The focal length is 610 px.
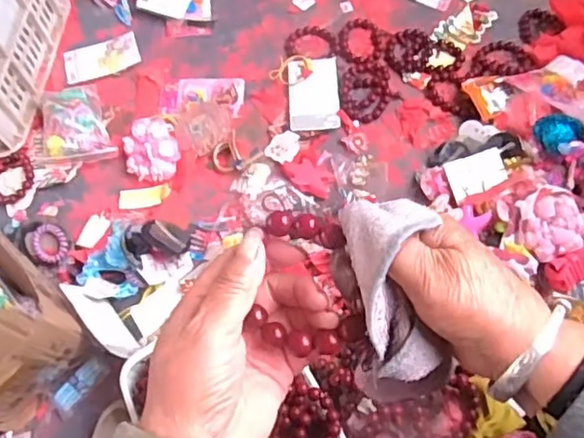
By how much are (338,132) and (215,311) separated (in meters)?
0.684

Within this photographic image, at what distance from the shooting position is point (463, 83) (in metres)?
0.952

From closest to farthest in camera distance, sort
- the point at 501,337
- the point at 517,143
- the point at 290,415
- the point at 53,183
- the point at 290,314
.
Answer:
the point at 501,337 → the point at 290,314 → the point at 290,415 → the point at 517,143 → the point at 53,183

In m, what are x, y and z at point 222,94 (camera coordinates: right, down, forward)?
(-0.113, -0.206, 0.999)

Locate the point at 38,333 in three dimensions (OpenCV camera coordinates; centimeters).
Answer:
(-27.3, 12.3, 67.9)

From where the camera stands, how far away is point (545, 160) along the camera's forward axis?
853 millimetres

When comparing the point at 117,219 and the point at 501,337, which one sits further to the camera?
the point at 117,219

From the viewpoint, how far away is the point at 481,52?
998mm

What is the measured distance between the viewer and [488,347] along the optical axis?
0.301 meters

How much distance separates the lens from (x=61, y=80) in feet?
3.423

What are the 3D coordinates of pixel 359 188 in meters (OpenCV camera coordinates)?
(0.102, -0.047, 0.900)

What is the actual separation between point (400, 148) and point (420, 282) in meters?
0.670

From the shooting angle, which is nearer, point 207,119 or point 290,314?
point 290,314

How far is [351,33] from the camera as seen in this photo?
104.5 centimetres

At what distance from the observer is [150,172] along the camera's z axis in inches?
36.72

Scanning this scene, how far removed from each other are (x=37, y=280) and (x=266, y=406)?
0.600 meters

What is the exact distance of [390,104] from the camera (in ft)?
3.190

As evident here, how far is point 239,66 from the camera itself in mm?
1051

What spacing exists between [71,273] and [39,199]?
142mm

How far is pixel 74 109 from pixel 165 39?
210mm

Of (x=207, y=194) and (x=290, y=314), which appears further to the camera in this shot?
(x=207, y=194)

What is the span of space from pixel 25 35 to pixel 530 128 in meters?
0.801

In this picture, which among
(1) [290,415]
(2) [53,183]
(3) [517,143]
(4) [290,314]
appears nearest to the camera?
(4) [290,314]
